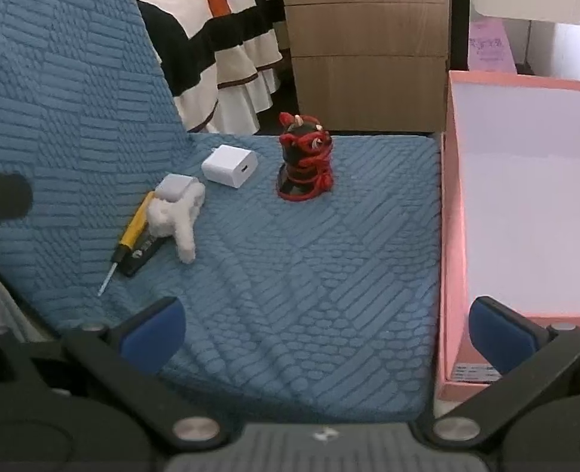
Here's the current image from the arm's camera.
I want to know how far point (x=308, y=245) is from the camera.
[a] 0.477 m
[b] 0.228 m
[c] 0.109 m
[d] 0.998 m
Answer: a
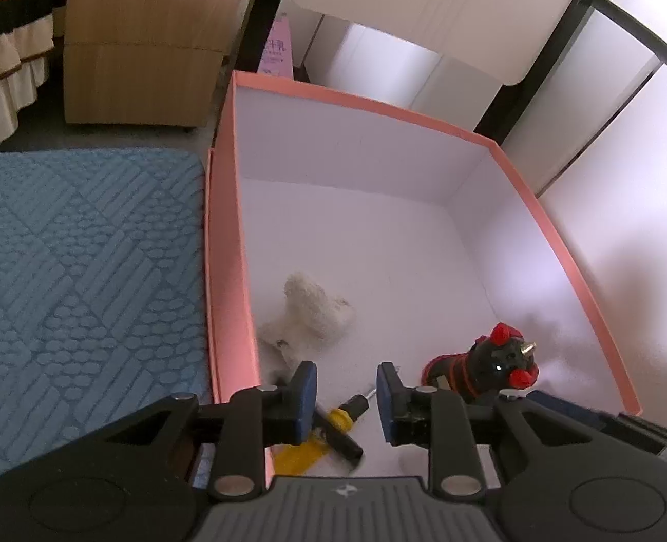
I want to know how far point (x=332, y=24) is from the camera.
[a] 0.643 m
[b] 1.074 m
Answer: b
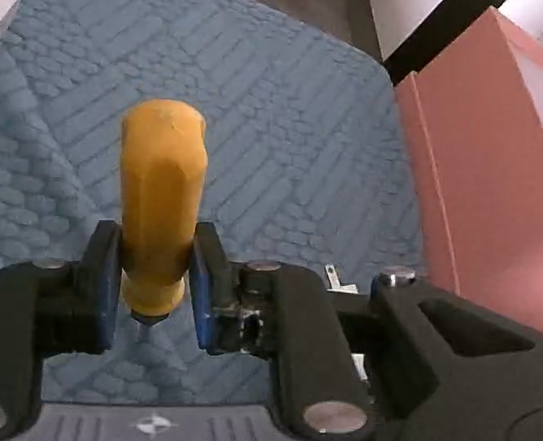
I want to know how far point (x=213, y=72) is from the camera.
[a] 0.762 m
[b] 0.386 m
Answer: b
